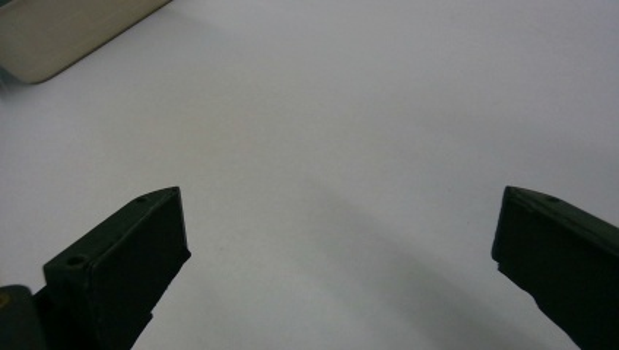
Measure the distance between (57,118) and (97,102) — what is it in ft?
0.13

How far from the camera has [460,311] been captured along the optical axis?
0.13 m

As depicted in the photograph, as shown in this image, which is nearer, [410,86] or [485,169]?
[485,169]

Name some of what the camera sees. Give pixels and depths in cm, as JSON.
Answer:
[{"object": "beige tub", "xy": [64, 35], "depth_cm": 33.3}]

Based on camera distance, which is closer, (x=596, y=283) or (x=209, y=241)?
(x=596, y=283)

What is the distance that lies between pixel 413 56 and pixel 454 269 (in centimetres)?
15.4

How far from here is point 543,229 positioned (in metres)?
0.07

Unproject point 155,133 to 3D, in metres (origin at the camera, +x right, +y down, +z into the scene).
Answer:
(-0.119, -0.032, 0.246)

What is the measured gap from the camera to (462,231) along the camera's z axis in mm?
144

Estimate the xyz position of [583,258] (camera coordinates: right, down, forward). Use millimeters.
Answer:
(56, 17, 64)

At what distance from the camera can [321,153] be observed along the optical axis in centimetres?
19.2

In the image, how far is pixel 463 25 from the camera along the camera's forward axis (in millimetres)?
232

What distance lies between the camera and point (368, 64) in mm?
232

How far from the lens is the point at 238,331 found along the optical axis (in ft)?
0.47

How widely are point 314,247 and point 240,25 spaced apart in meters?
0.26

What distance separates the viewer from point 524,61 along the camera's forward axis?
0.20 metres

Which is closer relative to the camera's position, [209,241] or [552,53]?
[209,241]
